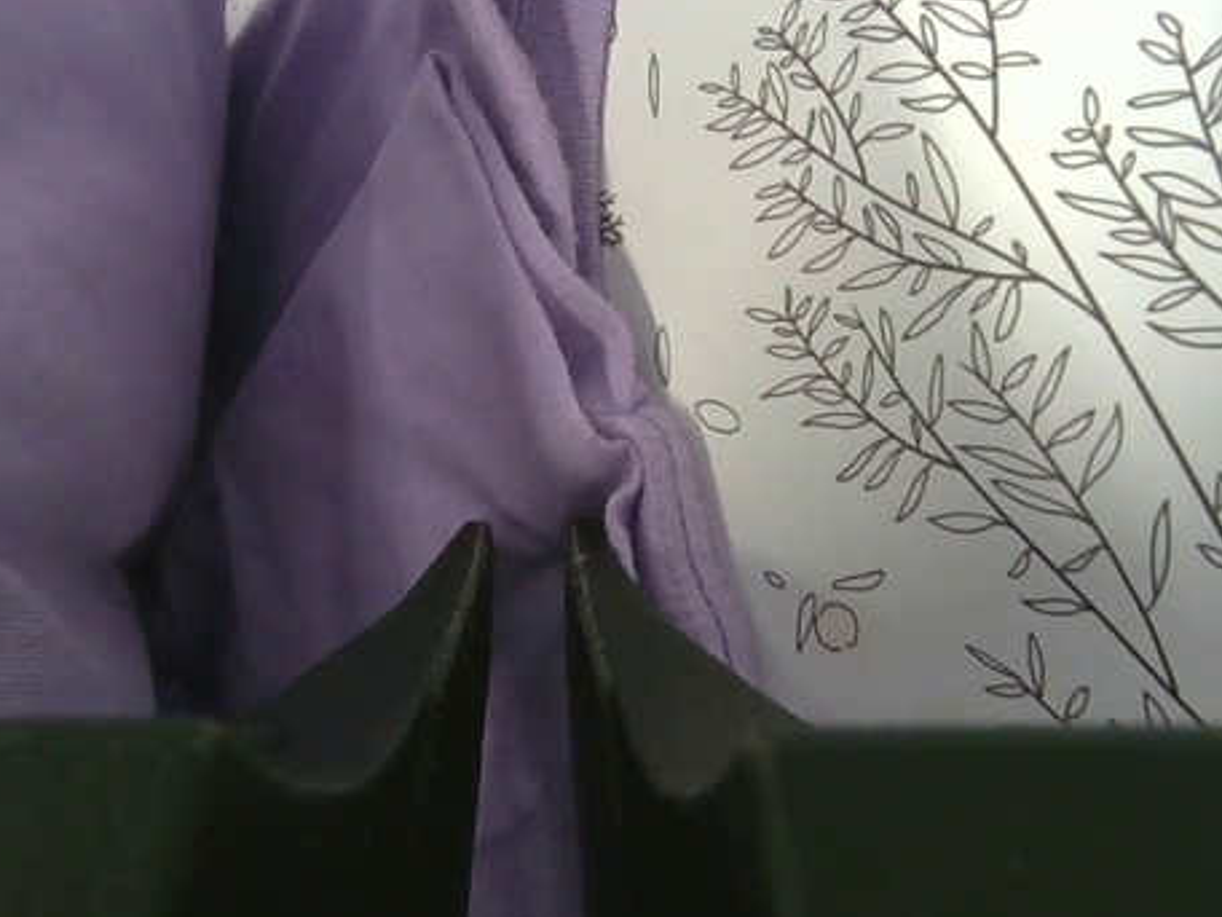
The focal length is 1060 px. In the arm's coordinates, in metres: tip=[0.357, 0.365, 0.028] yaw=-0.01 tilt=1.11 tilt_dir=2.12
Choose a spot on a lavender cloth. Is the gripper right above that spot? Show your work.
Lavender cloth: pixel (424, 371)
Where the gripper would land: (527, 544)
Error right in the picture ~ -0.011 m
Error up in the picture ~ 0.024 m
Picture right, in the arm's axes = (cos(yaw), sin(yaw)) = (cos(-0.01), sin(-0.01)) = (1.000, -0.010)
Picture up, in the arm's axes = (-sin(yaw), cos(yaw)) = (0.010, 1.000)
Move = error right * picture right + error up * picture up = -0.011 * (1.000, -0.010) + 0.024 * (0.010, 1.000) = (-0.011, 0.024) m
New position = tip + move = (0.357, 0.365) + (-0.011, 0.024) = (0.346, 0.389) m
Distance to move = sqrt((-0.011)**2 + 0.024**2) = 0.026 m
Lined up (within 0.02 m)? 0.026 >= 0.02, so no
